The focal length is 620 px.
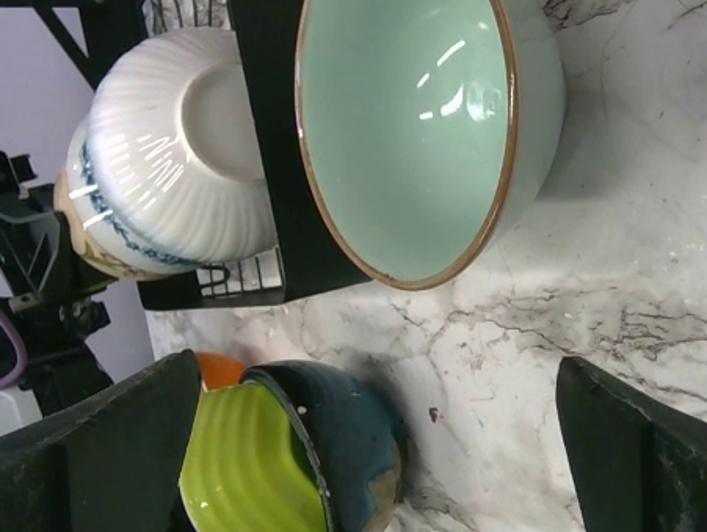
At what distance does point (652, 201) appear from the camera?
191 millimetres

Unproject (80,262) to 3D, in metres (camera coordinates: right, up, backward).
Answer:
(-0.199, 0.002, -0.463)

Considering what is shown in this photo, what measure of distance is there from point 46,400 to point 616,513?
1.788 ft

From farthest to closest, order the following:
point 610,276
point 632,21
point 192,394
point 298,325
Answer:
point 298,325 → point 610,276 → point 632,21 → point 192,394

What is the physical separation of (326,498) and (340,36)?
0.670 feet

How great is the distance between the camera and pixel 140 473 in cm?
11.8

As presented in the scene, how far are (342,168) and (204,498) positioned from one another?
16.3 cm

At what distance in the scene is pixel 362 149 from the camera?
248 mm

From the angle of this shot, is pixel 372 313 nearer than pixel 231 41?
No

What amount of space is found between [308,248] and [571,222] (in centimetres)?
11.5

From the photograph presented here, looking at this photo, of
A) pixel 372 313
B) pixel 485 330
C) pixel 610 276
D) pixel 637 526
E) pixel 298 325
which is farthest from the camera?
pixel 298 325

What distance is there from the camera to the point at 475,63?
226mm

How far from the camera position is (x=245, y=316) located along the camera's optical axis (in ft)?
1.762

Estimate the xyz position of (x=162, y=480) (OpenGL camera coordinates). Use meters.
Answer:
(-0.040, -0.045, -0.128)

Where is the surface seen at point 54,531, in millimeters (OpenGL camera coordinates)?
(-43, -38, -90)

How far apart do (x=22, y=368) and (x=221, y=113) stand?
0.379 metres

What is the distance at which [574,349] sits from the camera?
0.755 feet

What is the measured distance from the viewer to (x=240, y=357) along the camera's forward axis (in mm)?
571

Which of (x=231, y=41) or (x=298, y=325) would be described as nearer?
(x=231, y=41)

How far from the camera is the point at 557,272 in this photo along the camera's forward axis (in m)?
0.231

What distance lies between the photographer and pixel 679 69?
0.177 meters

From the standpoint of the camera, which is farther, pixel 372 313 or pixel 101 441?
pixel 372 313

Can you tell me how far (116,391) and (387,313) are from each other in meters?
0.230
